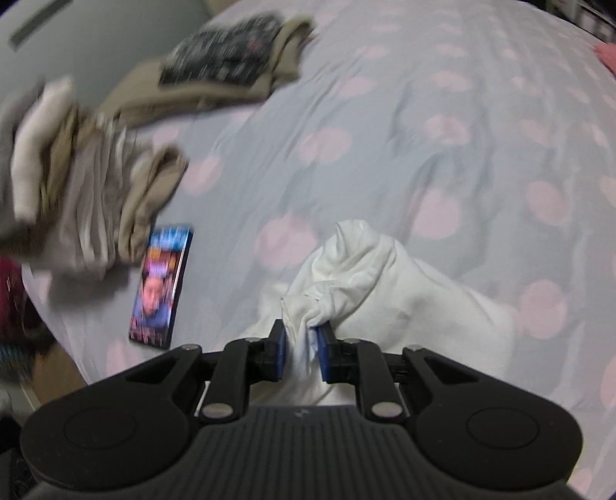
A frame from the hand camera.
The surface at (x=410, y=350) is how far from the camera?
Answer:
Roughly 8.7 cm from the viewpoint.
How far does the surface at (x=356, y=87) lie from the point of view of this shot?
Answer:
The depth is 44.3 cm.
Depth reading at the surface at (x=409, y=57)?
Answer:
The camera is 46.7 cm from the surface at (x=409, y=57).
